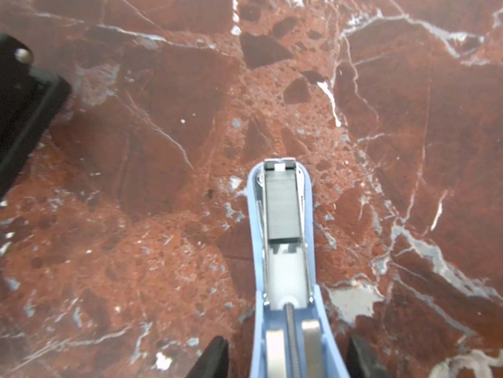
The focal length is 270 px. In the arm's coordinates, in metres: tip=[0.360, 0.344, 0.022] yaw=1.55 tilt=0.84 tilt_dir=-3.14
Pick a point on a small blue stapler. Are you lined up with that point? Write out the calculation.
Small blue stapler: pixel (254, 368)
Going straight down, the gripper lands at: (281, 349)
Offset right in the image ~ -0.008 m
Offset up in the image ~ -0.003 m
Image right, in the arm's axes = (cos(yaw), sin(yaw)) = (cos(1.55), sin(1.55)) = (0.021, 1.000)
Image up, in the arm's axes = (-sin(yaw), cos(yaw)) = (-1.000, 0.021)
Move = offset right * image right + offset up * image up = -0.008 * (0.021, 1.000) + (-0.003) * (-1.000, 0.021) = (0.003, -0.008) m
Goal = tip + move = (0.360, 0.344) + (0.003, -0.008) = (0.363, 0.336) m
Length of the move = sqrt(0.003**2 + (-0.008)**2) = 0.009 m
Lined up (within 0.02 m)? 0.009 < 0.02, so yes
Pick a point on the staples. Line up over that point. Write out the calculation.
Staples: pixel (281, 203)
Going straight down, the gripper lands at: (281, 349)
Offset right in the image ~ 0.000 m
Offset up in the image ~ 0.049 m
Image right, in the arm's axes = (cos(yaw), sin(yaw)) = (cos(1.55), sin(1.55)) = (0.021, 1.000)
Image up, in the arm's axes = (-sin(yaw), cos(yaw)) = (-1.000, 0.021)
Move = offset right * image right + offset up * image up = 0.000 * (0.021, 1.000) + 0.049 * (-1.000, 0.021) = (-0.049, 0.001) m
Goal = tip + move = (0.360, 0.344) + (-0.049, 0.001) = (0.311, 0.345) m
Length of the move = sqrt((-0.049)**2 + 0.001**2) = 0.049 m
Lined up before moving (within 0.02 m)? 0.049 >= 0.02, so no
